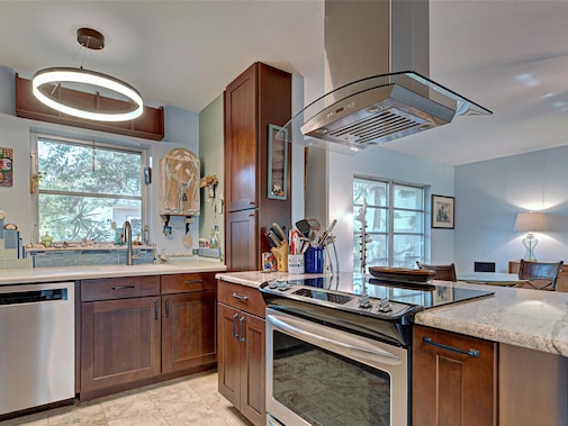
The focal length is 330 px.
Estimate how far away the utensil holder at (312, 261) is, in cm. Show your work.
Edge pixels: (314, 247), (314, 274)
Real size ≈ 18.5 cm
Apparent size = 274 - 247 = 27 px
Distance from the camera = focal length × real size / apparent size = 330 × 18.5 / 27 = 226.1 cm
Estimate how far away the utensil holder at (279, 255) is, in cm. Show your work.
Edge pixels: (278, 245), (286, 272)
Real size ≈ 20.2 cm
Apparent size = √((286 - 278)² + (272 - 245)²) = 28 px
Distance from the camera = focal length × real size / apparent size = 330 × 20.2 / 28 = 238.1 cm
